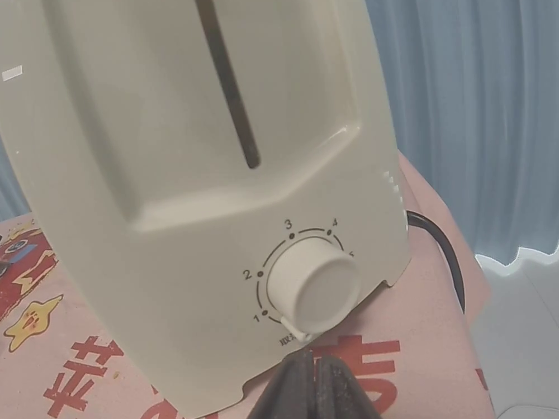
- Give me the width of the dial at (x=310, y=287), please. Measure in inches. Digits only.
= 1.1
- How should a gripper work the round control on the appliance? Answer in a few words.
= Grip its sides and twist gently
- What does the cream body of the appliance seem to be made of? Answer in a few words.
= Smooth, glossy plastic
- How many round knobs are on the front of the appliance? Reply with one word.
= One
